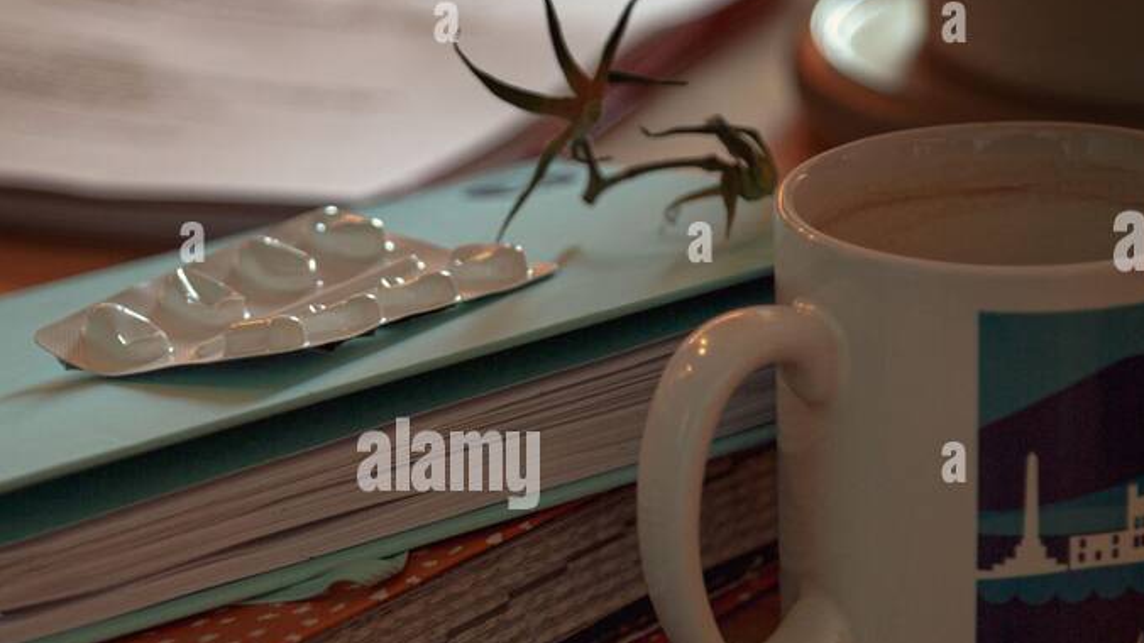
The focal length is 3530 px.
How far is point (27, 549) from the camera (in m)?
0.52
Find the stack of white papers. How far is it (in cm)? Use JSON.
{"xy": [219, 41], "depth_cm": 88.0}
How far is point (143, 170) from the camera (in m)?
0.79
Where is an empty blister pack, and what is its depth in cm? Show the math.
Position in the image: (281, 295)
Edges: (36, 339), (550, 263)
Size in the image = √((550 - 36)² + (339 - 263)²) = 520 px
Actual size ≈ 8.5 cm
Depth = focal length × actual size / size in the image = 3530 × 8.5 / 520 = 57.7 cm
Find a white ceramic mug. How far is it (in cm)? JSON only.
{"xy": [990, 459], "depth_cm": 51.9}
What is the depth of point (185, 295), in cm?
57.6
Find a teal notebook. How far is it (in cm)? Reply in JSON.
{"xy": [176, 413], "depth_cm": 53.6}
